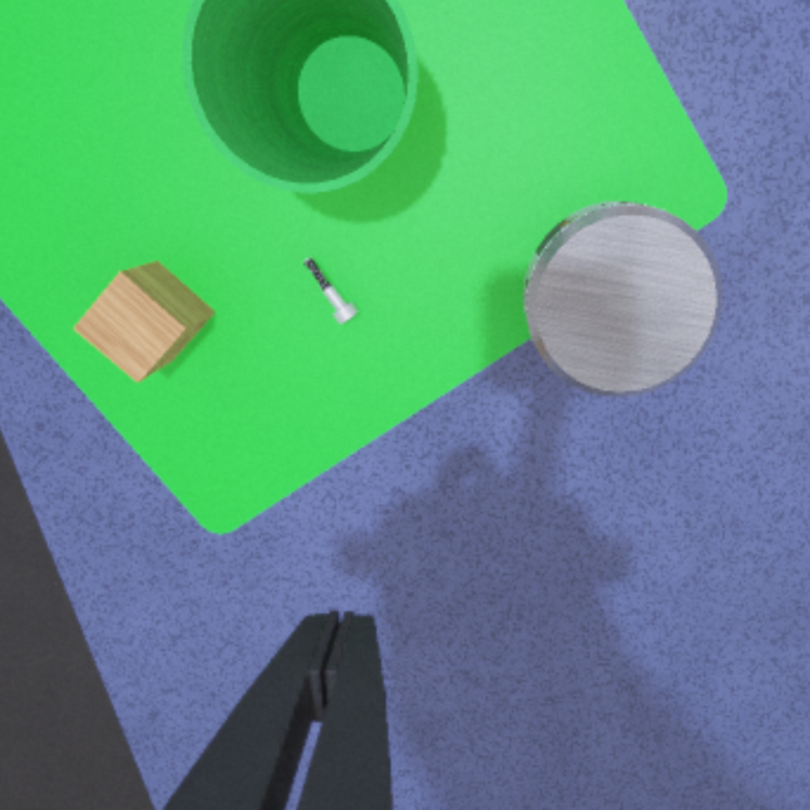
Between the cup and the can, my fingertips are closest to the can.
The side-to-side move that centers the gripper on the spot at (785, 107) is 15 cm right.
Along where the gripper points, the separation between its tips and the bolt is 23 cm.
Between the block at (143, 318) and the spot at (176, 34), my fingertips are closest to the block at (143, 318).
To face the bolt head-on, the hand should translate 5 cm left and 1 cm up.
On the wrist cam picture, the spot at (420, 761) is away from where the fingers aim, vertically, by 28 cm down.
In the pointing direction, the distance still to close between the jaws and the spot at (420, 761) is 23 cm.
